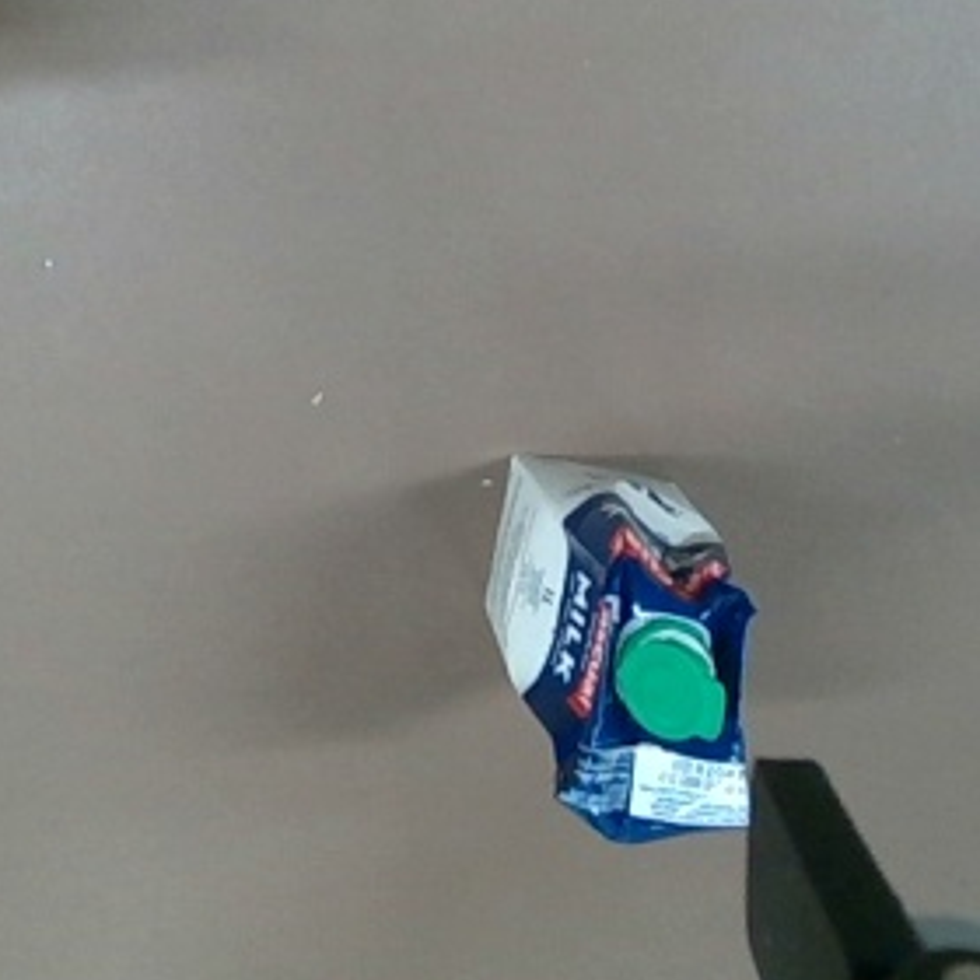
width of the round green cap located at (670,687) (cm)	3
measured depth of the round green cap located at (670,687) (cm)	41
